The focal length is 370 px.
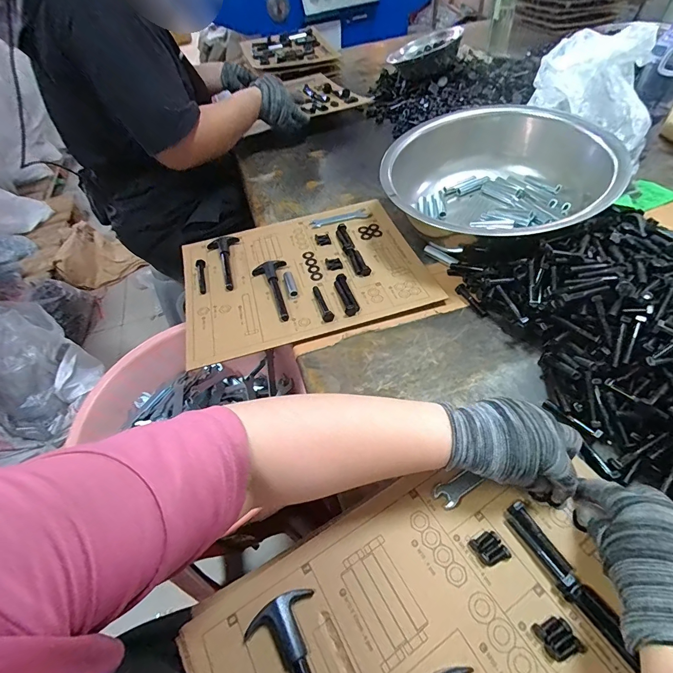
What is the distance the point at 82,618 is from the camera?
16.5cm

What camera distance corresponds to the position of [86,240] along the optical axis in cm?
186.6

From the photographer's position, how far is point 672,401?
1.169 ft

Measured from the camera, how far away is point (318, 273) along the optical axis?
0.606 meters

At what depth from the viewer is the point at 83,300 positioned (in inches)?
64.29

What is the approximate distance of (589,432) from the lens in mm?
395

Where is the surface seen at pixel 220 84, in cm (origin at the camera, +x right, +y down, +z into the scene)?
(-34.6, -75.2, 109.4)

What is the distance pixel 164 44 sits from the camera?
0.742m

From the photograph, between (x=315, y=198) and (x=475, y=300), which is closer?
(x=475, y=300)

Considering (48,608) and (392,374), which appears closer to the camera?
(48,608)

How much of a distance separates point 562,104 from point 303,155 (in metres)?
0.572

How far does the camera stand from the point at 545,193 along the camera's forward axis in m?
0.638

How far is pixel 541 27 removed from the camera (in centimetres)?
152.8

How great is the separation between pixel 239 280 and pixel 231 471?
1.394 ft

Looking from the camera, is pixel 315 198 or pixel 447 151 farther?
pixel 315 198

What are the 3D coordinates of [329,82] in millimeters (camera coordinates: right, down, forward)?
(-23, -788, 1140)

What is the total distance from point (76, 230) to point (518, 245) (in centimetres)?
209.2

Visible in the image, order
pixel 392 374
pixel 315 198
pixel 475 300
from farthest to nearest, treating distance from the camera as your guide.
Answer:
pixel 315 198 → pixel 475 300 → pixel 392 374

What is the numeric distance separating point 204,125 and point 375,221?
1.439 feet

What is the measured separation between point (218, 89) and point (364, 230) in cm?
78.9

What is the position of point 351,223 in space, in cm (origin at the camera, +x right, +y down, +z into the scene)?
(2.8, -21.1, 68.5)

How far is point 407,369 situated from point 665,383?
0.263 m

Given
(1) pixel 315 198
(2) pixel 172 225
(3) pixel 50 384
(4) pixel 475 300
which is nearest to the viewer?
(4) pixel 475 300
